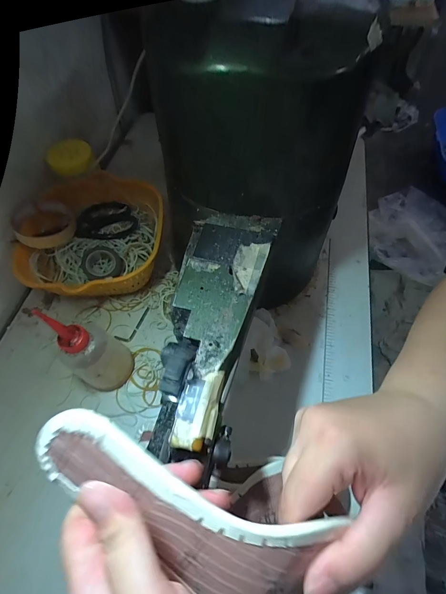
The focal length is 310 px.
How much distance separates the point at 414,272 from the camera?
1303 millimetres

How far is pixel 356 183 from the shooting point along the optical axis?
1.904 feet

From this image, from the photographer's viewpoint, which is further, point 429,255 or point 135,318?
point 429,255

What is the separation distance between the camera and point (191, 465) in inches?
7.47

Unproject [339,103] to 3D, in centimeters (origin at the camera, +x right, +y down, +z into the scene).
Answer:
(10.3, -17.1, 27.6)

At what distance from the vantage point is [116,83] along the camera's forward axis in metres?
0.648

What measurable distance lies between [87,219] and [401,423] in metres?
0.483

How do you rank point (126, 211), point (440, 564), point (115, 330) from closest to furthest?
point (440, 564) < point (115, 330) < point (126, 211)

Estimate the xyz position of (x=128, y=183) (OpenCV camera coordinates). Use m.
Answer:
(-0.152, -0.184, 0.504)

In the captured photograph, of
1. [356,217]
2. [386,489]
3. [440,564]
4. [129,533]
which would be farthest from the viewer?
[356,217]

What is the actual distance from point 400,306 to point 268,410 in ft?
3.563

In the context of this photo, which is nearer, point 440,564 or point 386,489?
point 386,489

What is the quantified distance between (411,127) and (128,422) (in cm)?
194.8

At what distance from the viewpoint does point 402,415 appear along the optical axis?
0.608 feet

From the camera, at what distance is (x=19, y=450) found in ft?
1.230

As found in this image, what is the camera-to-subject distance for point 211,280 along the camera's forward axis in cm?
28.1

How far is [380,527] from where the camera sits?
0.520ft

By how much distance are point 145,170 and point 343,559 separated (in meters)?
0.725

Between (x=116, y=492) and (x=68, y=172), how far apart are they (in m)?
0.500

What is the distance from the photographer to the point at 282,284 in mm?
524

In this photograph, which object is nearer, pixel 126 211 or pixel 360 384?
pixel 360 384

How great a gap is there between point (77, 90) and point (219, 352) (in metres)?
0.572

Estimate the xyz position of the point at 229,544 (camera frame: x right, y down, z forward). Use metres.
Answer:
(0.003, 0.125, 0.158)
